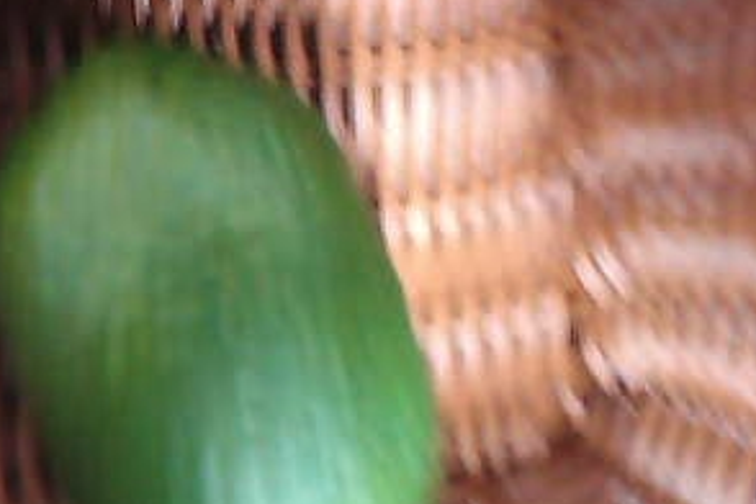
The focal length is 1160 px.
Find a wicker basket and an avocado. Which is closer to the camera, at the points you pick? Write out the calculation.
Wicker basket: pixel (633, 37), depth: about 18.6 cm
Avocado: pixel (199, 307), depth: about 14.0 cm
Comparison: 14.0 < 18.6
Closer: avocado
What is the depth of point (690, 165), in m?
0.180
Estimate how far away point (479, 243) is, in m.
0.202
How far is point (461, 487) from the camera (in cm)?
20.3
